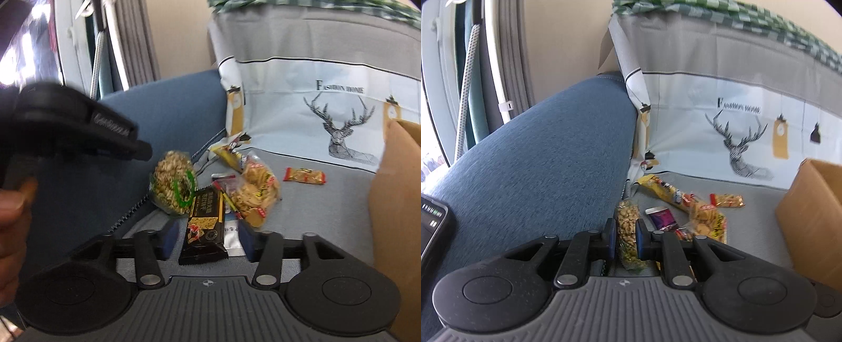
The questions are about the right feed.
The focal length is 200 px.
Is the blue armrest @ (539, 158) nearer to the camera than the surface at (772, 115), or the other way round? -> The blue armrest @ (539, 158).
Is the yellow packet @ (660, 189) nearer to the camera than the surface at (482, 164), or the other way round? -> The surface at (482, 164).
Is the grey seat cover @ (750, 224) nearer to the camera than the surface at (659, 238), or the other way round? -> The surface at (659, 238).
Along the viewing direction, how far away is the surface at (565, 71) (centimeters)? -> 64.8 cm.
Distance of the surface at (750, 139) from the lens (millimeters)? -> 438 mm.
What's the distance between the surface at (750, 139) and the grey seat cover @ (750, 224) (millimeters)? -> 263 mm.
